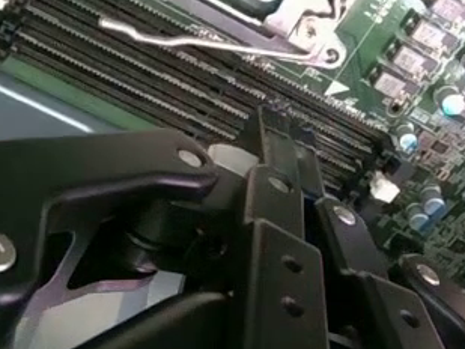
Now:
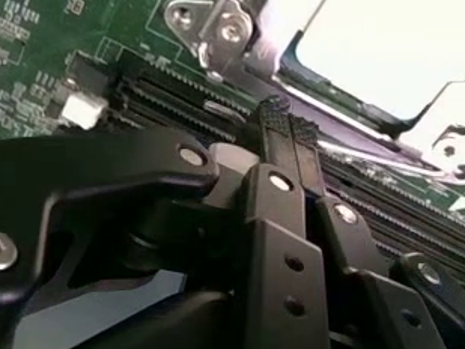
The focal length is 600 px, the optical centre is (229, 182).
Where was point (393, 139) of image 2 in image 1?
[262, 22]
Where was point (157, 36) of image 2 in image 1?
out of view
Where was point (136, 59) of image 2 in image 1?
out of view
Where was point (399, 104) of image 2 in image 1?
out of view
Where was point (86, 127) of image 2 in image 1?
out of view
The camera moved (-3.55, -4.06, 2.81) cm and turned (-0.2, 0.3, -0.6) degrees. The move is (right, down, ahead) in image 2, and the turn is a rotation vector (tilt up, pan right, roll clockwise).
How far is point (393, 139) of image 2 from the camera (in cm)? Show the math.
Same point in image 1: (262, 22)
Lens distortion: small
Corrected for the turn = (262, 22) rotated by (0.2, -0.3, 0.6) degrees = (261, 20)
Parallax in x = 261 − 393 = -132 px
Pixels from centre = 261 − 229 = 32 px
Depth = (focal length × move right − pixels from centre × move ahead) / parallax = (600 × (-3.55) − 32 × 2.81) / (-132) = (-2130 − 89.92) / (-132) = -2219.92 / (-132) = 16.8 cm
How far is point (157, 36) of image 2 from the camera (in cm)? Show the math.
Same point in image 1: out of view, so can't triangulate
Estimated depth ≈ 15.8 cm
